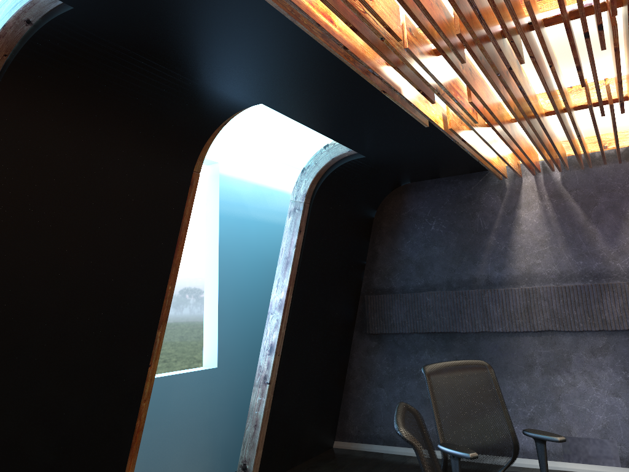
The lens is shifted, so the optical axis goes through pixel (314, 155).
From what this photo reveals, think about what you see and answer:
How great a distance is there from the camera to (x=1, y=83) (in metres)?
2.80

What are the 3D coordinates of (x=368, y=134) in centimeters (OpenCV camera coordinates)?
(47, -18, 467)

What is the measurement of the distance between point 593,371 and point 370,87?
3856 millimetres

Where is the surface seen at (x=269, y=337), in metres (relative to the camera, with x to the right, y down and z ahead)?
(-0.45, 1.80, 5.33)

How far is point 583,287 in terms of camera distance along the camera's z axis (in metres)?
5.47

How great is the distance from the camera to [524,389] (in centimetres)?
556

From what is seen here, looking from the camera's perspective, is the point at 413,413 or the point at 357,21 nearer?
the point at 413,413

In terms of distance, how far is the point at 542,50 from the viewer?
14.5ft

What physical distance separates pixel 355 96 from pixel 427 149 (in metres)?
1.61

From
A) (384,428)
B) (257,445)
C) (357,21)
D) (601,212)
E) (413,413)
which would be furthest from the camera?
(384,428)

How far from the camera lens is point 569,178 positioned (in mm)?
5785

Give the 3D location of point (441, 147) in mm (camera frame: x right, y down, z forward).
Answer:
(1208, -76, 5132)

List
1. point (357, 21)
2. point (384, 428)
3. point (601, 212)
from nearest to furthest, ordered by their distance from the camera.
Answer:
point (357, 21) → point (601, 212) → point (384, 428)

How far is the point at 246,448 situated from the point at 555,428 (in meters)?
3.06

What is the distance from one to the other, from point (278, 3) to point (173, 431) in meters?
4.31

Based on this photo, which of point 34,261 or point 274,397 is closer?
point 34,261

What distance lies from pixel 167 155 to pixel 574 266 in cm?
429

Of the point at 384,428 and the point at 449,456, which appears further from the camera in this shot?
the point at 384,428

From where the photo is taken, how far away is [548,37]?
3148 mm

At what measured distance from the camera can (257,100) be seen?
3.81 meters

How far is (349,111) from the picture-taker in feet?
13.4

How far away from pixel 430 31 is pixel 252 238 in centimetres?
438

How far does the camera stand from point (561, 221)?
5736 mm
